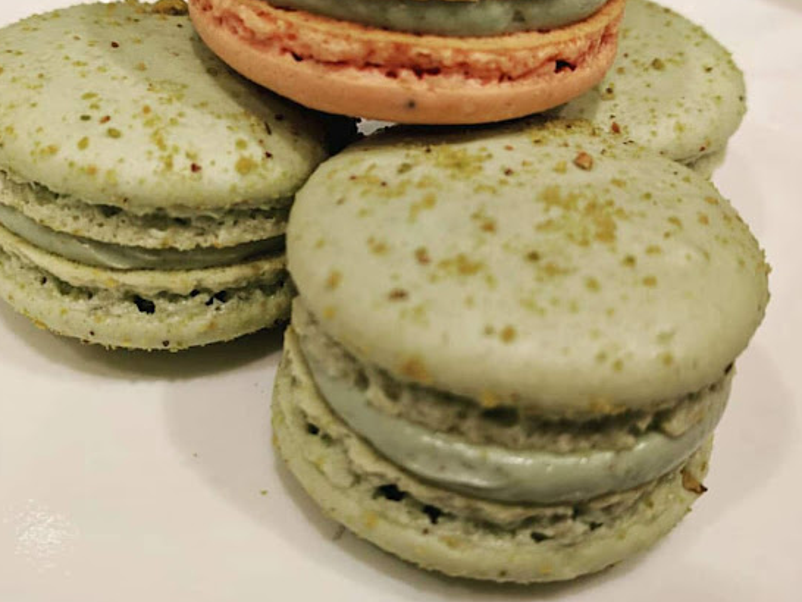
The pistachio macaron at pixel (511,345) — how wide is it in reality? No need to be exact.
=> 0.04 metres
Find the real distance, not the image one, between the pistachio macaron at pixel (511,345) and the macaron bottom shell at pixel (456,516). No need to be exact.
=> 0.02 metres
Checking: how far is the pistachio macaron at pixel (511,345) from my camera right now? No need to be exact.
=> 0.14 metres
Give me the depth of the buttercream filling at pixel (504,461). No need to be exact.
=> 0.14 metres
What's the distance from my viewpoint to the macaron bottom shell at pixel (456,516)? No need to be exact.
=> 0.15 metres
